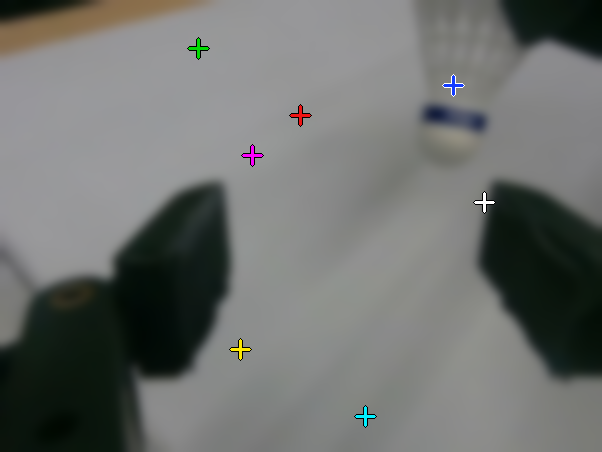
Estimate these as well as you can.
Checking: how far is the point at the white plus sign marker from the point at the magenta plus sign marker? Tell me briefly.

Looks like 158 millimetres.

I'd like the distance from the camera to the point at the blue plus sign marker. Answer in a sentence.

I'd say 149 millimetres.

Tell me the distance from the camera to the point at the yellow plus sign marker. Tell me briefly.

Around 187 millimetres.

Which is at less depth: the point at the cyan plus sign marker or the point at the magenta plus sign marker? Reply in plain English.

The point at the cyan plus sign marker, by the look of it.

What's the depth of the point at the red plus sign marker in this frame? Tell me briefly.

Estimated at 311 millimetres.

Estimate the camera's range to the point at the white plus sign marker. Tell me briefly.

Around 265 millimetres.

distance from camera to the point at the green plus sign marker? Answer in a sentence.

I'd estimate 366 millimetres.

